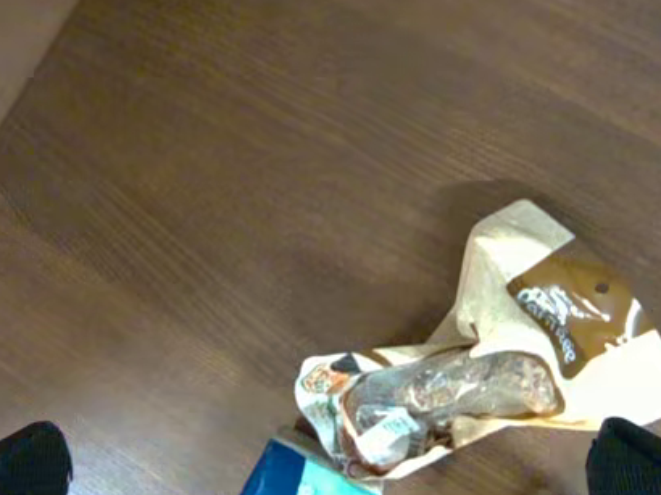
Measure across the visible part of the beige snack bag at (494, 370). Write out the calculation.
Actual size ≈ 19.9 cm
Edge pixels: (341, 465), (627, 288)
Size in pixels = √((627 − 341)² + (465 − 288)²) = 336 px
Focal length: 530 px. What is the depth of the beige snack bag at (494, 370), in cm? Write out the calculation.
Depth = focal length × actual size / size in pixels = 530 × 19.9 / 336 = 31.4 cm
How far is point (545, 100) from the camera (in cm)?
37.4
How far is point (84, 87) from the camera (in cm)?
42.2
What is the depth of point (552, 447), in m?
0.338
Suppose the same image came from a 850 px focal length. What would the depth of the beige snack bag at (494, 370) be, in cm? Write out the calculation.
Depth = focal length × actual size / size in pixels = 850 × 19.9 / 336 = 50.3 cm
